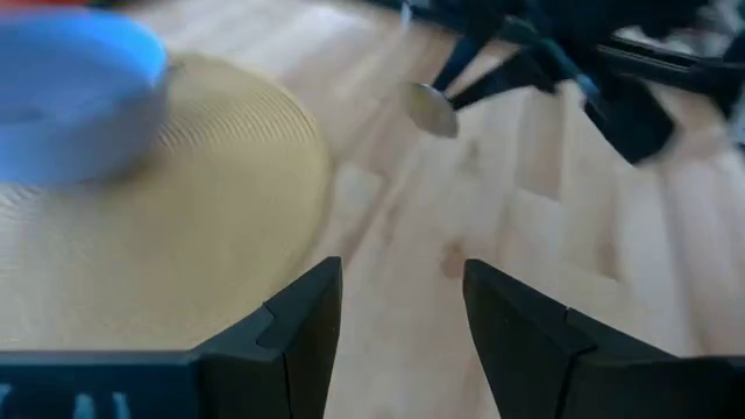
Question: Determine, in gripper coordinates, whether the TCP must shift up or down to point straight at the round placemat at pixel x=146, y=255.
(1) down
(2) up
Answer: (1) down

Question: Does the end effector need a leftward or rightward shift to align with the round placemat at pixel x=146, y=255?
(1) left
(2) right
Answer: (1) left

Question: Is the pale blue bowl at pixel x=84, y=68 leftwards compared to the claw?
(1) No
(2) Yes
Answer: (2) Yes

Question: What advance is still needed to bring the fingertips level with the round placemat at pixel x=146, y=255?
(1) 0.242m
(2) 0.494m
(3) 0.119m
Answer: (3) 0.119m

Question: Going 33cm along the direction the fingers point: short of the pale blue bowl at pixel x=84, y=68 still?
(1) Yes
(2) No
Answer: (2) No

